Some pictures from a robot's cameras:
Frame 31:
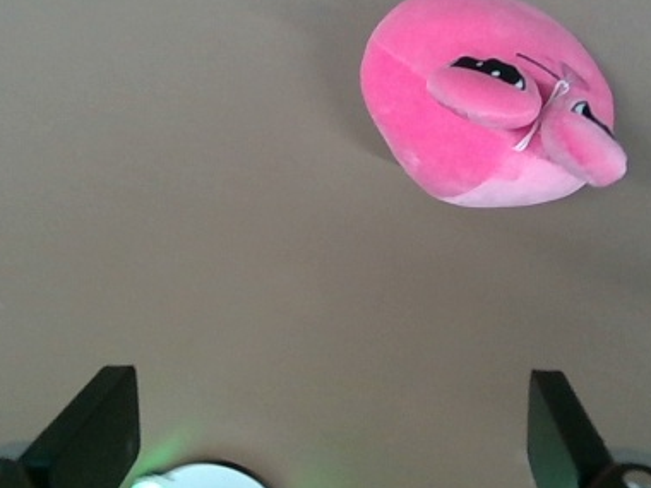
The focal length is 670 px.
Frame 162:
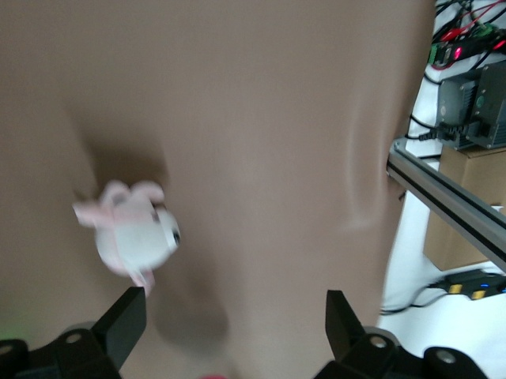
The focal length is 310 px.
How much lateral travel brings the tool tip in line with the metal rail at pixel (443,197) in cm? 26.1cm right.
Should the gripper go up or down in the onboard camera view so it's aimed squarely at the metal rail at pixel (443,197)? Up.
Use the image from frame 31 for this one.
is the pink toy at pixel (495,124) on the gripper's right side Yes.
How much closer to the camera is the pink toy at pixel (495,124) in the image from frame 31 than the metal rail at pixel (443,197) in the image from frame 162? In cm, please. 5.7cm.
